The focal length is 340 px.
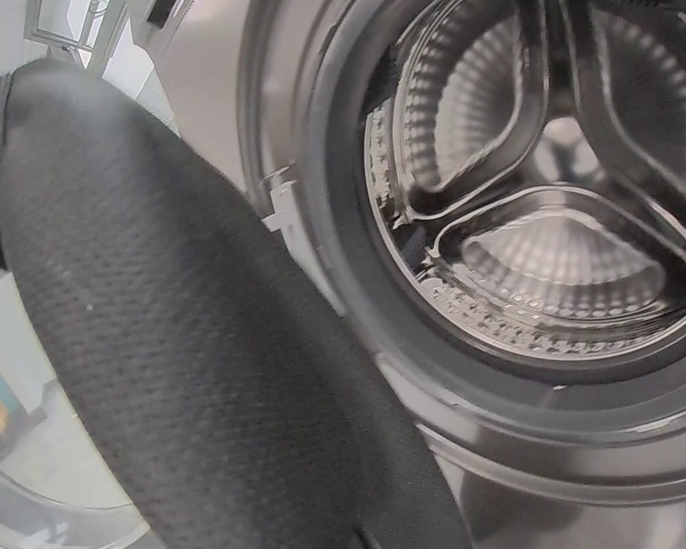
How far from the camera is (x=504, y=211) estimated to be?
0.456 m

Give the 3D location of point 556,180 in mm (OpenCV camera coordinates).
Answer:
(267, -126, 389)

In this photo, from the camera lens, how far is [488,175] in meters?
0.446

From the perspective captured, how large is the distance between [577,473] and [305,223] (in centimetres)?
30.1

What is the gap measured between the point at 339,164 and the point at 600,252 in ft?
1.197

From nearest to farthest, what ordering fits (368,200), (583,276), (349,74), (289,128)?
(349,74), (289,128), (368,200), (583,276)

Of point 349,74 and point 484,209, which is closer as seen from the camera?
point 349,74

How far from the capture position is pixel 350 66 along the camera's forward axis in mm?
207

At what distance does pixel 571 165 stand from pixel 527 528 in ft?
1.331

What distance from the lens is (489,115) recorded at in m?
0.416

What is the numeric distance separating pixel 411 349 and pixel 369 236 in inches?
4.19

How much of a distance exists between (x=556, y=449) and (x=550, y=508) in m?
0.067

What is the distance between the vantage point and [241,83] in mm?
256

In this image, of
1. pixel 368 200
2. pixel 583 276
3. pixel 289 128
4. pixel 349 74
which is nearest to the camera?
pixel 349 74

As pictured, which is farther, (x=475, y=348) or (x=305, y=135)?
(x=475, y=348)

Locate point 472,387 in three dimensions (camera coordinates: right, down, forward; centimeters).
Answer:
(10.4, 8.6, 24.7)

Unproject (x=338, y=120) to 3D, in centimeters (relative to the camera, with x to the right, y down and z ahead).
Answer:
(-0.2, -11.1, 23.7)

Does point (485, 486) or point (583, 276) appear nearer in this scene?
point (485, 486)

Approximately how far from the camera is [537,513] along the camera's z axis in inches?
9.09

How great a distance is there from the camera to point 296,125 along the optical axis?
250 mm

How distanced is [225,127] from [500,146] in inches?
13.12

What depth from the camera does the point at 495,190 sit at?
0.450m

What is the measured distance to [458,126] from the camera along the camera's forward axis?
0.453 meters
